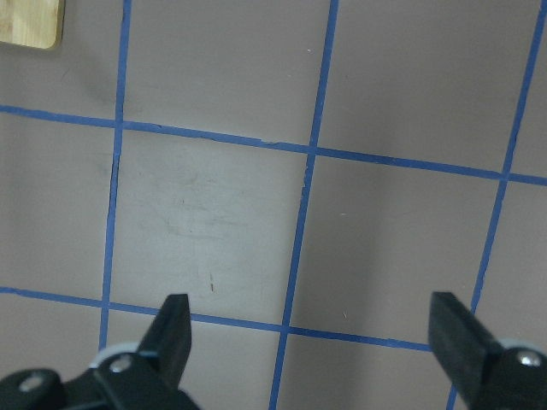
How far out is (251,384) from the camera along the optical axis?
0.520m

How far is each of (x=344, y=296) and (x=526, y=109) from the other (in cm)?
31.9

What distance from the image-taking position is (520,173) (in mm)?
487

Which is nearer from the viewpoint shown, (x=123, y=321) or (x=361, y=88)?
(x=361, y=88)

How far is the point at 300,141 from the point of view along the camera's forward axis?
48.5cm

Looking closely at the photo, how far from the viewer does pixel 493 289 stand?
0.502 m

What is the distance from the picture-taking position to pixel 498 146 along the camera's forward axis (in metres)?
0.484

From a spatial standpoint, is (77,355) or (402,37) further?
(77,355)

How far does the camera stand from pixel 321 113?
0.481 meters

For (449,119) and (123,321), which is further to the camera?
(123,321)

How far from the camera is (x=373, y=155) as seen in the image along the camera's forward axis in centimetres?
48.6

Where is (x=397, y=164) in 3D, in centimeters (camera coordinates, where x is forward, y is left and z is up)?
(48.7, -14.9, 5.2)

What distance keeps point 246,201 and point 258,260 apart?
0.251ft

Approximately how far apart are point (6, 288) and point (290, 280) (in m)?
0.365

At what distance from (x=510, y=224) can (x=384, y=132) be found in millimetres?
196

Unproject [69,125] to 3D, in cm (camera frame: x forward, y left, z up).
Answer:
(48.5, 25.2, 9.9)

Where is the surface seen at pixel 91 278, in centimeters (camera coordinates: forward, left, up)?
(50.7, 23.5, -9.3)

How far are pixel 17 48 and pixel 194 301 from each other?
0.376m

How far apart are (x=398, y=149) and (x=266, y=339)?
0.960 ft

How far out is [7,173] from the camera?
1.616 feet

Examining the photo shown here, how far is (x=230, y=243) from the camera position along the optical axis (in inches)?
19.68
